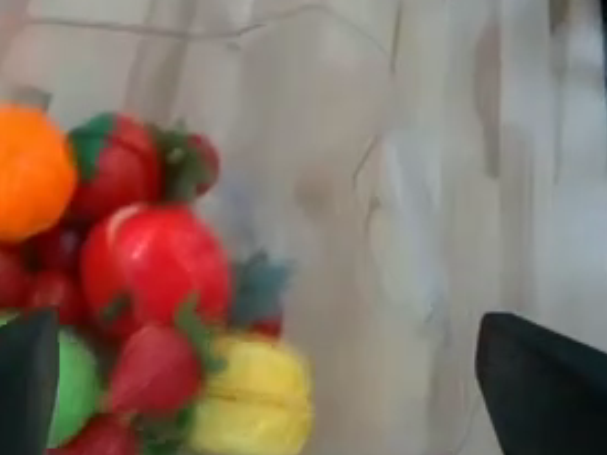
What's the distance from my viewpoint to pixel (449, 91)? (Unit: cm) Roughly 46.1 cm.
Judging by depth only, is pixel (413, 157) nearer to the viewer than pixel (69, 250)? No.
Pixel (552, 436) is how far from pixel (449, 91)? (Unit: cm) approx 38.9 cm
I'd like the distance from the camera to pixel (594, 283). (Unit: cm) I'd say 46.9 cm.
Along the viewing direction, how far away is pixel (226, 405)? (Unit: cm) Its depth is about 26.9 cm.
